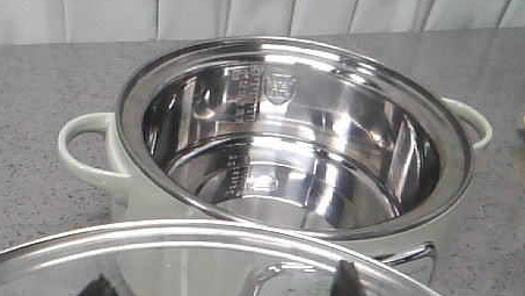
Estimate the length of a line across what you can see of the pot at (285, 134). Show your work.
Physical size ≈ 22.0 cm
Edge pixels: (117, 112), (469, 182)
Size in the image = √((469 - 117)² + (182 - 112)²) = 359 px
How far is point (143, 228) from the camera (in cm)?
19.3
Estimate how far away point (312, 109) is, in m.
0.475
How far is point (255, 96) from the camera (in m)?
0.468
